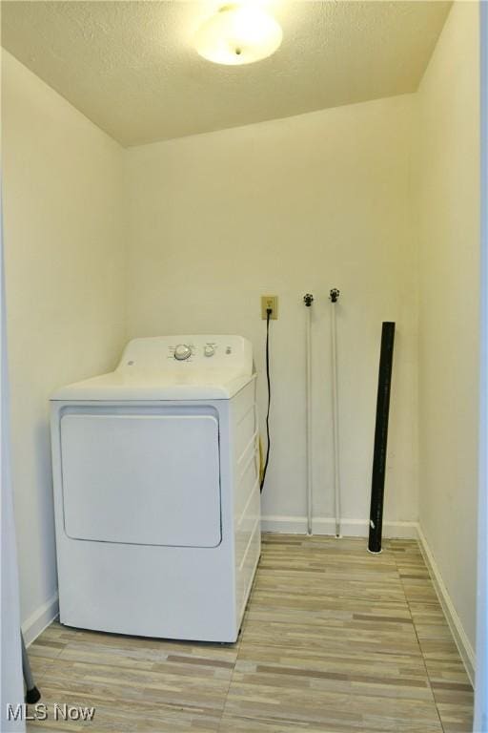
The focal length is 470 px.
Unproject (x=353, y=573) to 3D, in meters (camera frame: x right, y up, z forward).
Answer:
(0.47, -0.88, 2.00)

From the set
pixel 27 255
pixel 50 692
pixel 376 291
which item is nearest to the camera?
pixel 50 692

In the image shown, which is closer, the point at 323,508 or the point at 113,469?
the point at 113,469

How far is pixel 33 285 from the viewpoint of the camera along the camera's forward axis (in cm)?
167

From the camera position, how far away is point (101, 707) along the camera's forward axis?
1.30m

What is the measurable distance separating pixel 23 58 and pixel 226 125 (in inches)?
38.0

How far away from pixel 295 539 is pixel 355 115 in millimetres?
2067

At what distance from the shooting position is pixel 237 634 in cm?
158

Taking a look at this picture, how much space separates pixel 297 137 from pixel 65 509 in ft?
6.40

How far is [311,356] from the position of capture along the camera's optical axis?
2.33 metres

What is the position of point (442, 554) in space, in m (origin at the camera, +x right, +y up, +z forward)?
(0.75, -0.71, 1.78)

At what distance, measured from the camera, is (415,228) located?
7.25ft

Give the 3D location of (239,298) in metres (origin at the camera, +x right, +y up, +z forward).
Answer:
(-0.02, 0.35, 2.38)

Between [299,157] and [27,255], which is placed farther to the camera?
[299,157]

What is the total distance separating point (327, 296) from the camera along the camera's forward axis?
7.57ft

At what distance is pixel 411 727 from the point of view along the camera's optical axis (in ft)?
3.97

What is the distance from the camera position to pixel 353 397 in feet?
7.58

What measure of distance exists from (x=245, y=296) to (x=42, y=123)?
44.4 inches

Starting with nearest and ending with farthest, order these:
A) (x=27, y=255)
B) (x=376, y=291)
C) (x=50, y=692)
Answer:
1. (x=50, y=692)
2. (x=27, y=255)
3. (x=376, y=291)

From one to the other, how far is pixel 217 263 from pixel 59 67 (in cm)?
104

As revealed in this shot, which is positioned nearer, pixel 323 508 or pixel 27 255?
pixel 27 255

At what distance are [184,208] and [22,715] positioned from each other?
2.10 m

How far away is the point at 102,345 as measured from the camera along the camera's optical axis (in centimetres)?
220
